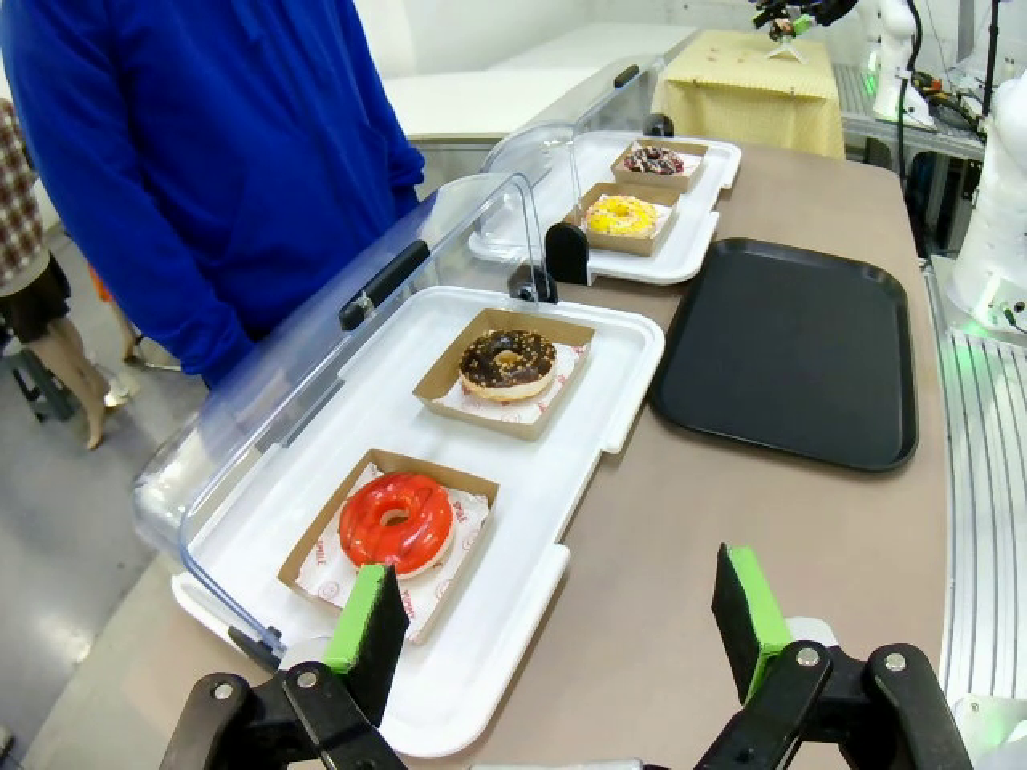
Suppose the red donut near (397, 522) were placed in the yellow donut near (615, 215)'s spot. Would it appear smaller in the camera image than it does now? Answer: yes
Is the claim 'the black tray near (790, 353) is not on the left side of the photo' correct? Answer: yes
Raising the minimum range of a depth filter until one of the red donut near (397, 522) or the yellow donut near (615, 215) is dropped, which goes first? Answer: the red donut
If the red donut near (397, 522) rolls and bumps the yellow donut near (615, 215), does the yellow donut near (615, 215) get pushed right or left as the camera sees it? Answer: right
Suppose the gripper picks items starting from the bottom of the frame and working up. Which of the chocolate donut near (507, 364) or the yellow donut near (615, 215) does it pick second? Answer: the yellow donut
